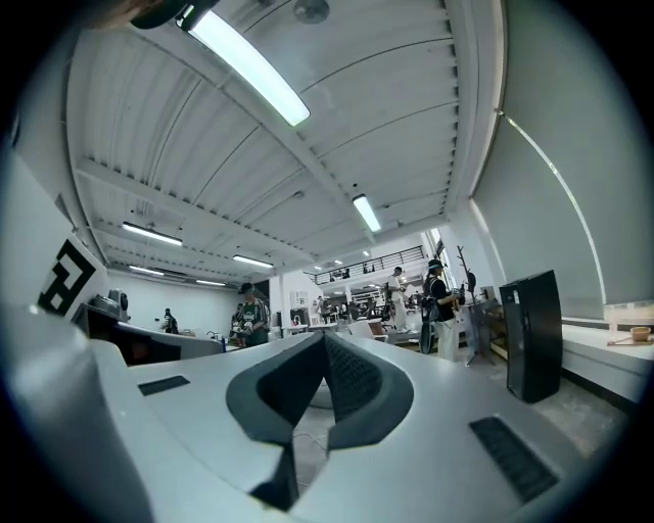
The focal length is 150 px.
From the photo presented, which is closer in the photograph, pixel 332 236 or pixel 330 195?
pixel 330 195

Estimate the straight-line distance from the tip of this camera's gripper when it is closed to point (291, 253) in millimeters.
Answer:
3915

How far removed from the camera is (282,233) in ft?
10.203

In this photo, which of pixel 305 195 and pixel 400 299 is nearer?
pixel 305 195

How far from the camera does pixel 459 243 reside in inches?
113.80

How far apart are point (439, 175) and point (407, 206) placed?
2.958ft

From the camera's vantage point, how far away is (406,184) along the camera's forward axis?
7.327 feet

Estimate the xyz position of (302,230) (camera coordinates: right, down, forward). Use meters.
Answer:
(-0.500, -0.546, 3.110)

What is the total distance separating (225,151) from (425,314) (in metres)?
3.294

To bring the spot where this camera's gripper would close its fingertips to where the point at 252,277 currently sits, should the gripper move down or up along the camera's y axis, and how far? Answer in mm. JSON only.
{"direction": "down", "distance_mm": 609}

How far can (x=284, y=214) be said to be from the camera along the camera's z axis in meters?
2.525

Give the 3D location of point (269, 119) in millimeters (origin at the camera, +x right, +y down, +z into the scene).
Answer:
(-508, -1210, 1032)

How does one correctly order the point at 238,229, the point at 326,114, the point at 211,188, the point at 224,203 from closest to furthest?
1. the point at 326,114
2. the point at 211,188
3. the point at 224,203
4. the point at 238,229

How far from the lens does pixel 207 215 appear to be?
6.778 ft

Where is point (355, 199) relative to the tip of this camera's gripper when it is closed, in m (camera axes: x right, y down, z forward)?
(0.381, -0.825, 1.879)

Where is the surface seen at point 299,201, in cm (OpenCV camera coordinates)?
(-42.9, -86.5, 231.5)

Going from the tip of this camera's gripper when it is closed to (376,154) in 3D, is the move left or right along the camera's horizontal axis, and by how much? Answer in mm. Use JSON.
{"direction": "right", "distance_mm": 628}

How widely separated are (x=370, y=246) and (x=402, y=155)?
239.5cm

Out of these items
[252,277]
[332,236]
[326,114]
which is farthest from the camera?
[252,277]

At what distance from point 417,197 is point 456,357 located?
2.742m

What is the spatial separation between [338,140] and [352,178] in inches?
24.62

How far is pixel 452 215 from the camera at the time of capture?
113.06 inches

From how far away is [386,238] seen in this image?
3697mm

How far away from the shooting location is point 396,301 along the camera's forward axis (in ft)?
11.212

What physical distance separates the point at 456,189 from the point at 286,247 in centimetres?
366.0

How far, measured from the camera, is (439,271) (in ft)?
6.374

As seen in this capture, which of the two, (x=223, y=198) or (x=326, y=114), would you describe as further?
(x=223, y=198)
